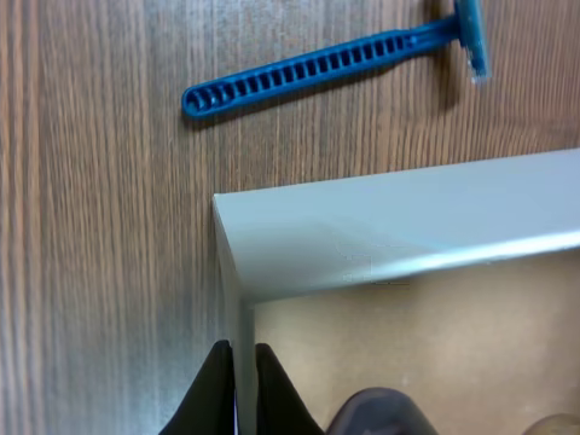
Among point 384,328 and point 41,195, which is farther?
point 384,328

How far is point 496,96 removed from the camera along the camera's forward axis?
0.172 meters

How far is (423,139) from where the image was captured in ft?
0.552

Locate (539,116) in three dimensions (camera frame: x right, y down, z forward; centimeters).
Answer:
(10.7, -4.4, 17.9)

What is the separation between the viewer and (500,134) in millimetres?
176

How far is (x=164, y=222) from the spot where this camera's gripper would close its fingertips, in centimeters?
7.4

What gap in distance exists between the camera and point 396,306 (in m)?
0.171

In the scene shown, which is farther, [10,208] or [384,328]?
[384,328]

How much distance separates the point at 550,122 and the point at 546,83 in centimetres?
1.7

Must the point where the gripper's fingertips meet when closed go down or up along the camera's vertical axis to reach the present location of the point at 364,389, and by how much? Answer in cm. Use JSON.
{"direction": "down", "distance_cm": 4.1}

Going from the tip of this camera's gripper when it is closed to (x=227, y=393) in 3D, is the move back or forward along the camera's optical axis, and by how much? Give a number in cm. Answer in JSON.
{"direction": "back", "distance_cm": 2.5}

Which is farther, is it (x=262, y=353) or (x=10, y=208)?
(x=10, y=208)

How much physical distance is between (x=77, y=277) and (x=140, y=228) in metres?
0.031

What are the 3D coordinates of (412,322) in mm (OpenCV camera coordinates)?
(52, 45, 174)

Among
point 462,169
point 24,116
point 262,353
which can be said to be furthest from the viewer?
point 462,169

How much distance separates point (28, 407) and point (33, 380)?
1.3 centimetres

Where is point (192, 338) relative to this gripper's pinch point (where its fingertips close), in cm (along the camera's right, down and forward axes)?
(-3.1, 1.6, 6.5)

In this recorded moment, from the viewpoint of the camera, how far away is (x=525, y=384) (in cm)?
19.3

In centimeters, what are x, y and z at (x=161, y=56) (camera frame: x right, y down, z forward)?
(-4.7, -5.9, 13.8)

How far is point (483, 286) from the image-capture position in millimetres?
178

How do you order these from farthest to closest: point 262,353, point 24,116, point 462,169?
point 462,169 → point 24,116 → point 262,353

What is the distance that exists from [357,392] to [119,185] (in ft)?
0.437

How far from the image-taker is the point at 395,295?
0.556ft

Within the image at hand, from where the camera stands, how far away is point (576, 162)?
0.542ft

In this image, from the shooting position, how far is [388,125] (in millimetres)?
163

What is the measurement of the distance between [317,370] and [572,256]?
124 millimetres

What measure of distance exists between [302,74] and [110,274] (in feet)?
0.346
